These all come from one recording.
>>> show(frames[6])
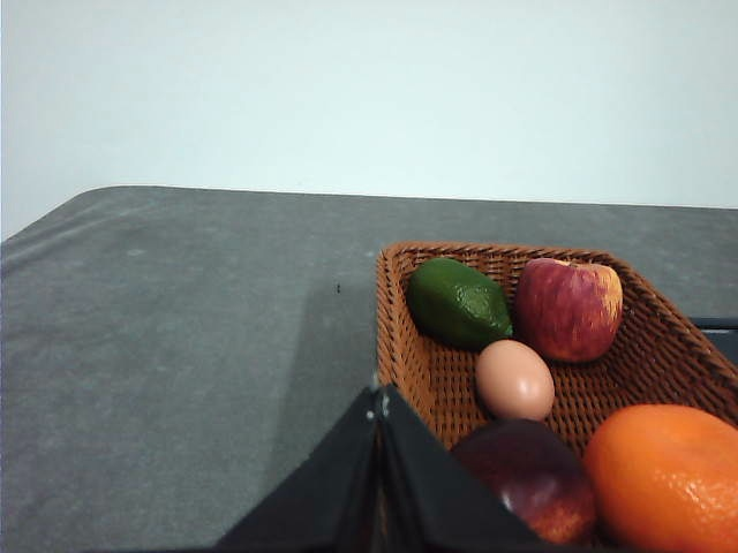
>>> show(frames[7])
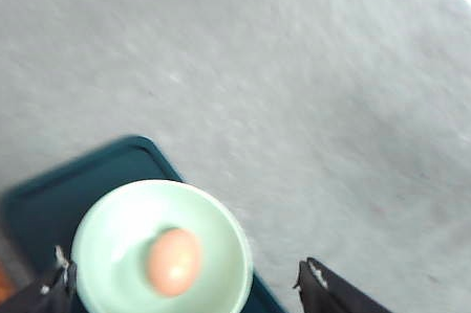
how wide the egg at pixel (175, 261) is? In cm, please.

4.7 centimetres

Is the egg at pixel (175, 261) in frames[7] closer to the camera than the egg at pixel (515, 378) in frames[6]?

no

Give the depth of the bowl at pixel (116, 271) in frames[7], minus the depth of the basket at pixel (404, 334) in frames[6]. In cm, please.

8.4 centimetres

